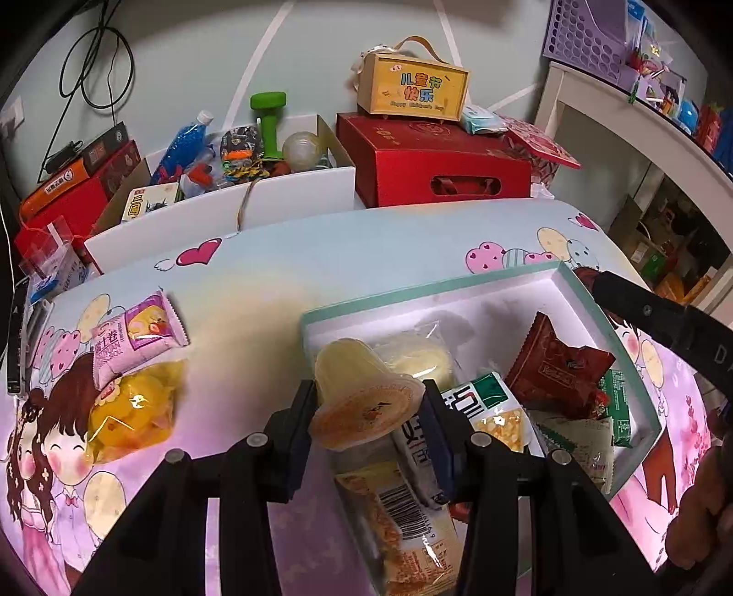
the spot at pixel (467,132) further from lens than the spot at pixel (443,236)
Yes.
So how much further back is the spot at pixel (512,150) than the spot at pixel (359,219), then? A rough figure will do.
128 mm.
Estimate, in the real 3D scene, the distance from the spot at pixel (436,372) to the spot at pixel (303,393). A rough figure will do.
94 mm.
Which has more distance from the camera: the spot at pixel (303,393) or the spot at pixel (563,324)?
The spot at pixel (563,324).
Estimate the camera's range to the spot at pixel (436,372). A rough figure will do.
169 mm.
